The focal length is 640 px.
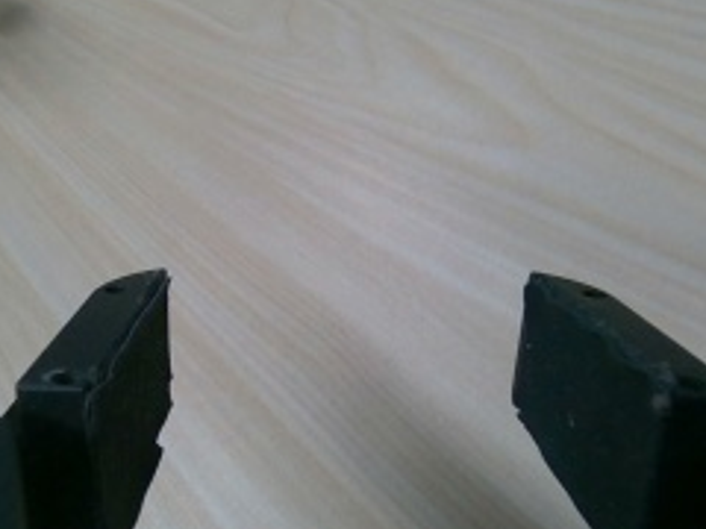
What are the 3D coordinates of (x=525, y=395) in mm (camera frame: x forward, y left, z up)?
(101, -26, -20)

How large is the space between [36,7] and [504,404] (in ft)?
0.98

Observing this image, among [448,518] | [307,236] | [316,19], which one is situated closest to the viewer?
[448,518]

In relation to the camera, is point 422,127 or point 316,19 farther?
point 316,19

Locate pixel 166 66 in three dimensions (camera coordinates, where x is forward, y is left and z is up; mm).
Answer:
(251, 75, 80)

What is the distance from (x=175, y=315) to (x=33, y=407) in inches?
4.79

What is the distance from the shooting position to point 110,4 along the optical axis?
0.946ft

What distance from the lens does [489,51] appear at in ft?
0.69

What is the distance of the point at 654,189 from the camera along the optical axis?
17.0cm

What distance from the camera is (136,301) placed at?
86 millimetres

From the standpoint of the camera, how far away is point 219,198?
8.06 inches

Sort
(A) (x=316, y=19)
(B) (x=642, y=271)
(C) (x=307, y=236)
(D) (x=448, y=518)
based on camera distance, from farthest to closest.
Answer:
(A) (x=316, y=19) → (C) (x=307, y=236) → (B) (x=642, y=271) → (D) (x=448, y=518)

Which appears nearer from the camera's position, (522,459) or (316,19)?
(522,459)

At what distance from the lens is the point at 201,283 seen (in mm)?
188

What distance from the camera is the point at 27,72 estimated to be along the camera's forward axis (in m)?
0.28

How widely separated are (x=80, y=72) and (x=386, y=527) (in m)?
0.23

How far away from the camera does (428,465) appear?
14.6 cm

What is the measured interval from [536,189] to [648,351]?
10.6cm

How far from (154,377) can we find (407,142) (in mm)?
130

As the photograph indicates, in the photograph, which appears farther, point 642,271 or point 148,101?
point 148,101

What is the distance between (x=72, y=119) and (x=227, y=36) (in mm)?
72

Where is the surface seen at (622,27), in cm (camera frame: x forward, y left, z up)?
(20.1, -8.0, 7.1)

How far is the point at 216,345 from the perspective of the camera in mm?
175
